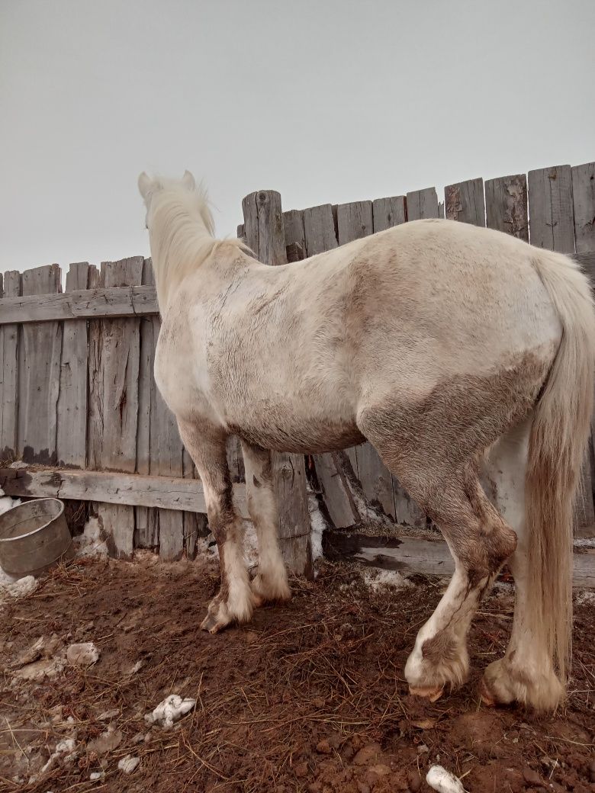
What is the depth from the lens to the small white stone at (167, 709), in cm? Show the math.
Opposite edges: (145, 721), (196, 701)
Actual size parallel to the image plane ≈ 22.7 cm
Size in pixels = √((196 − 145)² + (721 − 701)²) = 55 px
Focal length ≈ 430 px
Depth = focal length × actual size ÷ size in pixels = 430 × 22.7 ÷ 55 = 177.5 cm
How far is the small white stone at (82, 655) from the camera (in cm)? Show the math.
Opposite edges: (65, 654), (99, 654)
Actual size parallel to the image plane ≈ 18.4 cm
Size in pixels = 99 − 65 = 34 px
Depth = focal length × actual size ÷ size in pixels = 430 × 18.4 ÷ 34 = 232.7 cm
